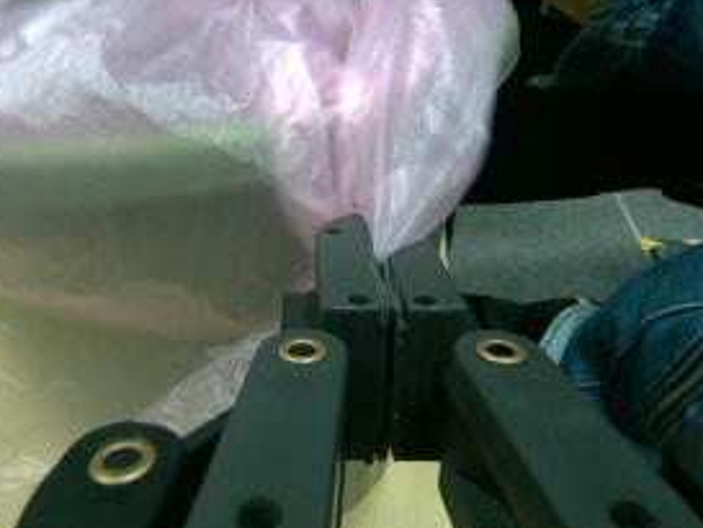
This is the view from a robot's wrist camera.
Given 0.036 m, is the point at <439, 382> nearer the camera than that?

No

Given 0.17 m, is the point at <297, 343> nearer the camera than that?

Yes

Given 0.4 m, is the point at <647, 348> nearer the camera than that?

Yes

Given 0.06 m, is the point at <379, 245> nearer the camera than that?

No

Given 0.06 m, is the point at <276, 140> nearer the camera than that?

No

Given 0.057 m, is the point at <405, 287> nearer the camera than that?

No

